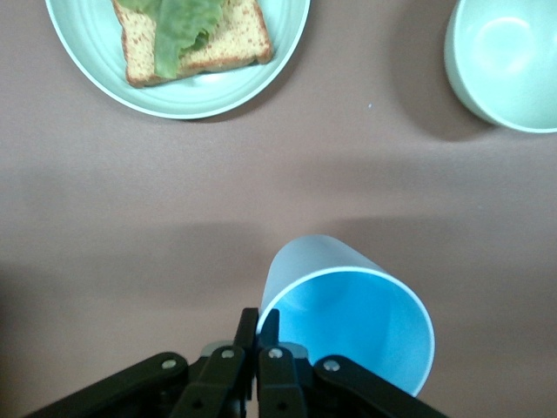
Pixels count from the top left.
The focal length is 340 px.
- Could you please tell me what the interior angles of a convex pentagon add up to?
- 540 degrees
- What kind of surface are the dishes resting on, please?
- A plain greyish-brown surface
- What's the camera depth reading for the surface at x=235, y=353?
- Around 11.8 cm.
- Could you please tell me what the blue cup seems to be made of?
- Plastic
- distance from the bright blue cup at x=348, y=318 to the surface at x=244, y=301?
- ~13.7 cm
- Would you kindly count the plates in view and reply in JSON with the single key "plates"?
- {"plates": 1}
